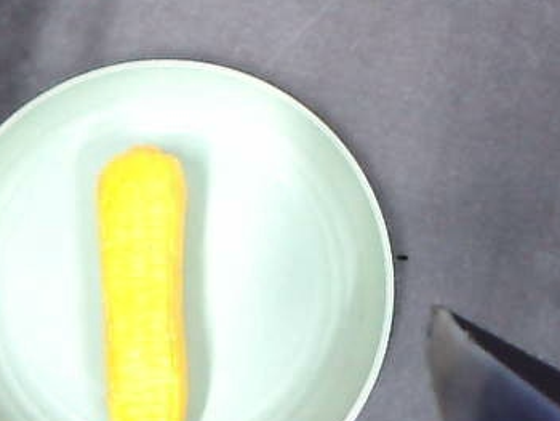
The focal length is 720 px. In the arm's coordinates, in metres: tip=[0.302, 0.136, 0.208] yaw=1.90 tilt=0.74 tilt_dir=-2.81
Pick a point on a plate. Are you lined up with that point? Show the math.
Plate: pixel (319, 268)
Where the gripper would land, going straight down: (198, 406)
Gap right in the image ≈ 0.054 m
Gap up in the image ≈ 0.060 m
Image right, in the arm's axes = (cos(yaw), sin(yaw)) = (cos(1.90), sin(1.90)) = (-0.323, 0.946)
Image up, in the arm's axes = (-sin(yaw), cos(yaw)) = (-0.946, -0.323)
Move = gap right · image right + gap up · image up = 0.054 · (-0.323, 0.946) + 0.060 · (-0.946, -0.323) = (-0.074, 0.032) m
Goal = tip + move = (0.302, 0.136) + (-0.074, 0.032) = (0.228, 0.168) m
Length of the move = √((-0.074)² + 0.032²) = 0.081 m
Lined up (within 0.02 m)? 0.081 ≥ 0.02, so no
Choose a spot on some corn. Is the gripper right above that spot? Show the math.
Corn: pixel (144, 308)
Where the gripper would land, going straight down: (198, 406)
Gap right in the image ≈ -0.022 m
Gap up in the image ≈ 0.035 m
Image right, in the arm's axes = (cos(yaw), sin(yaw)) = (cos(1.90), sin(1.90)) = (-0.323, 0.946)
Image up, in the arm's axes = (-sin(yaw), cos(yaw)) = (-0.946, -0.323)
Move = gap right · image right + gap up · image up = -0.022 · (-0.323, 0.946) + 0.035 · (-0.946, -0.323) = (-0.026, -0.032) m
Goal = tip + move = (0.302, 0.136) + (-0.026, -0.032) = (0.276, 0.104) m
Length of the move = √((-0.026)² + (-0.032)²) = 0.041 m
Lined up (within 0.02 m)? 0.041 ≥ 0.02, so no
